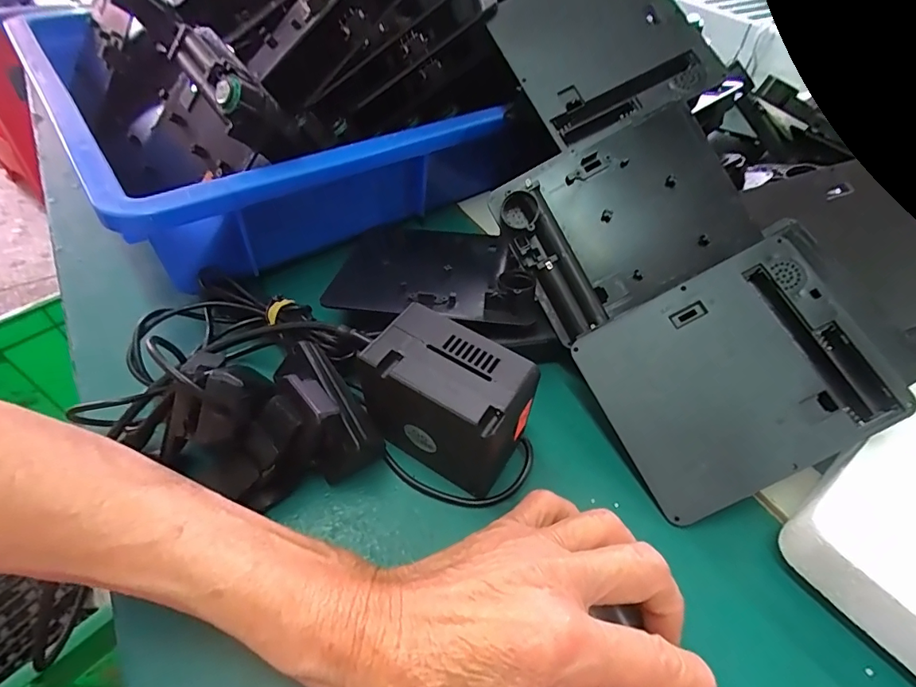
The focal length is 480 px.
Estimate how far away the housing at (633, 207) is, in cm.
28.9
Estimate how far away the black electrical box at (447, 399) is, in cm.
24.2
